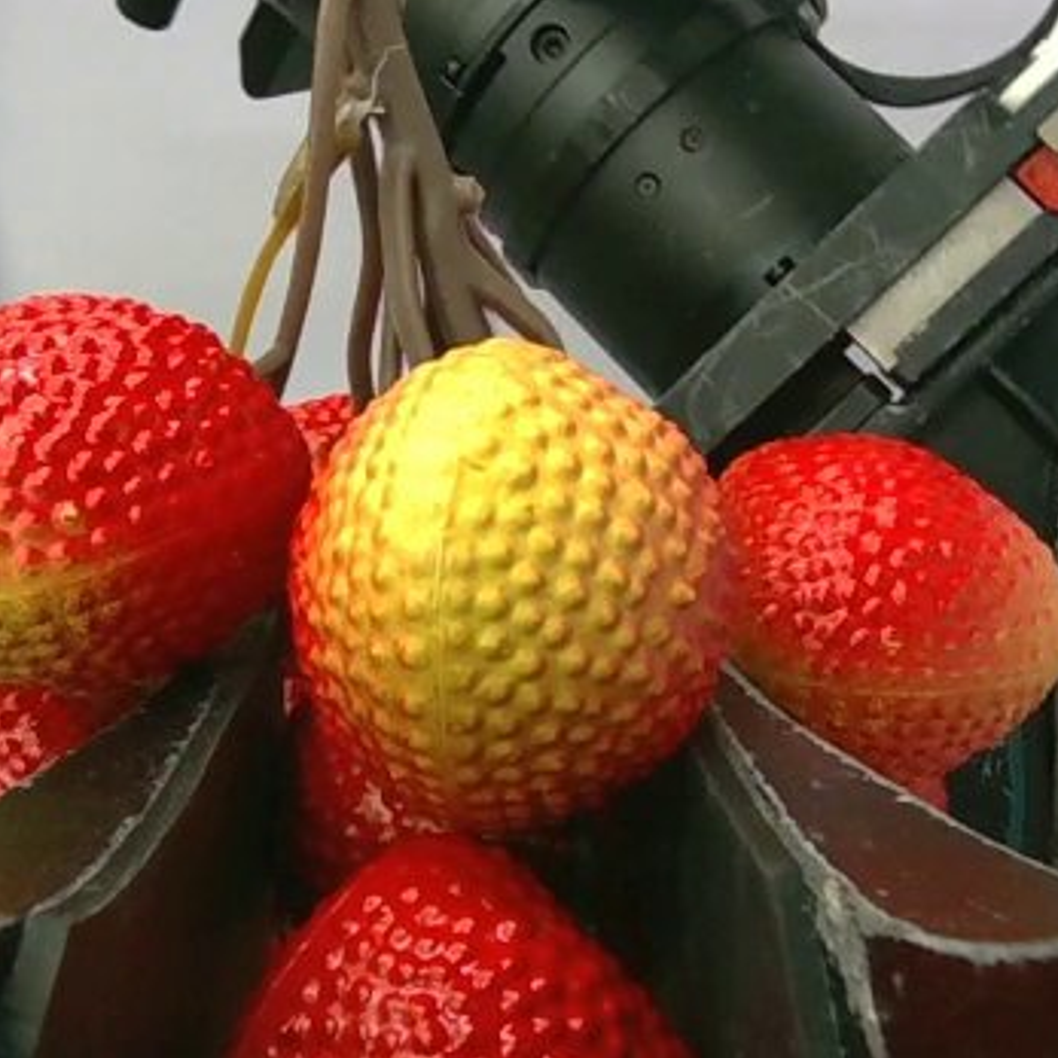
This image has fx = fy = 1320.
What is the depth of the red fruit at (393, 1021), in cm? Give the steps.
Physical size ~ 3.0 cm
Endpoints: (244, 1020), (668, 1025)
Apparent size = sqrt((668 - 244)**2 + (1025 - 1020)**2) = 424 px
Depth = focal length * physical size / apparent size = 1320 * 3.0 / 424 = 9.3 cm
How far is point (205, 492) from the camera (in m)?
0.110
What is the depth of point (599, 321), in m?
0.208
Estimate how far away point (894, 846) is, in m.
0.081
